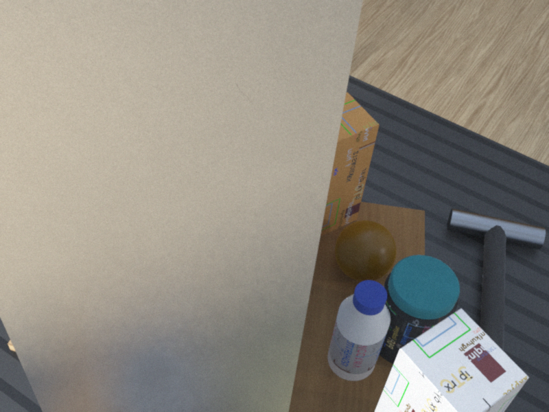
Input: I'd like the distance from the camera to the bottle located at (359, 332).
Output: 66.3cm from the camera.
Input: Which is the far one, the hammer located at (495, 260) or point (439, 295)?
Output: The farther one is the hammer located at (495, 260).
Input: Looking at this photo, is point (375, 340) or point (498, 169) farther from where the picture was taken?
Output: Point (498, 169), by depth.
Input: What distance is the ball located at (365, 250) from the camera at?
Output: Close to 76.3cm.
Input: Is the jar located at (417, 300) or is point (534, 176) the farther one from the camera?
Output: Point (534, 176) is further.
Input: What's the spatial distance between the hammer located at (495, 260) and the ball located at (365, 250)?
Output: My estimate is 16.2cm.
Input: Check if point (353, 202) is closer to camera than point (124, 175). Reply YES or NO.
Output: NO
